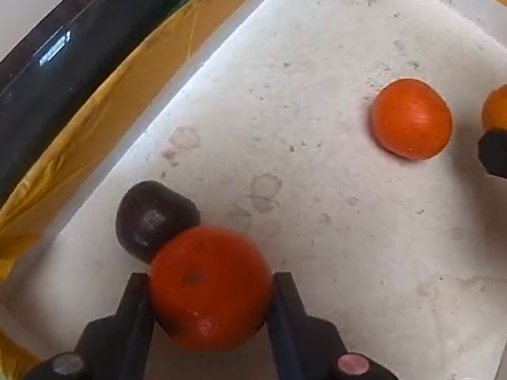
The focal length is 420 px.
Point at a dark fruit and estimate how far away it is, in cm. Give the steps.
Position in the image: (151, 216)
Opposite edges: (118, 241), (180, 194)
Size in pixels = √((180 - 118)² + (241 - 194)²) = 78 px
Actual size ≈ 2.5 cm
Depth = focal length × actual size / size in pixels = 420 × 2.5 / 78 = 13.5 cm
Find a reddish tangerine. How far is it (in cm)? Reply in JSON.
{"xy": [211, 287], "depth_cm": 10.3}
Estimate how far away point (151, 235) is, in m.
0.13
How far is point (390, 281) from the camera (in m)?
0.15
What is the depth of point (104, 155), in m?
0.14
